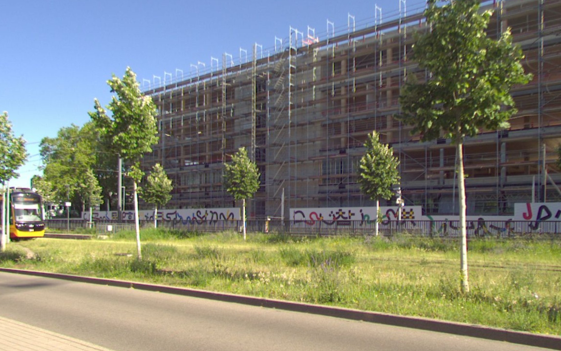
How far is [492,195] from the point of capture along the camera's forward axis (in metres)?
42.1

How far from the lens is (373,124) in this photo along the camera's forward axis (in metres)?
53.7

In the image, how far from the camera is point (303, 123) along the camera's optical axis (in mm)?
53827

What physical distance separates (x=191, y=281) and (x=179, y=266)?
4738 millimetres

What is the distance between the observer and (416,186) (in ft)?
153

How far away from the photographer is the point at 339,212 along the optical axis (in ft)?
158

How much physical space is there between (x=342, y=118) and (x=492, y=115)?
1675 inches

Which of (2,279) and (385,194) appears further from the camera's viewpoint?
(385,194)

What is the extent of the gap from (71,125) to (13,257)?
219 ft

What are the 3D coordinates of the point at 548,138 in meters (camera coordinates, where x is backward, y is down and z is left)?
(-39.03, -2.84, -21.23)

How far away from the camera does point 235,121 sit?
62.3 metres

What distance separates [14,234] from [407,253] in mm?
26389

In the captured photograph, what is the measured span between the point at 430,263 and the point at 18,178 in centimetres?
1778

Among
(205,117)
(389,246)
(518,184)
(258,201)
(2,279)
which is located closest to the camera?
(2,279)

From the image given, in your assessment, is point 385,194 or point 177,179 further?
point 177,179

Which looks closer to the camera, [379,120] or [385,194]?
[385,194]

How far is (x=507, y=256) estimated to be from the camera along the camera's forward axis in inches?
803

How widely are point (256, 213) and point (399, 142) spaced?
19306mm

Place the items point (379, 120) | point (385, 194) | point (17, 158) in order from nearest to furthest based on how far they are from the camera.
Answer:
point (17, 158), point (385, 194), point (379, 120)

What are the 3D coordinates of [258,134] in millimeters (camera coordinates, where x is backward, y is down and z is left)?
(-60426, -4823, 2676)

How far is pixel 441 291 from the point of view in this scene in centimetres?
922

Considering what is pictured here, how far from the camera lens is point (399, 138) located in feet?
159

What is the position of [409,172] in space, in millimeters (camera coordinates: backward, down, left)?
(-45798, -214, -12113)
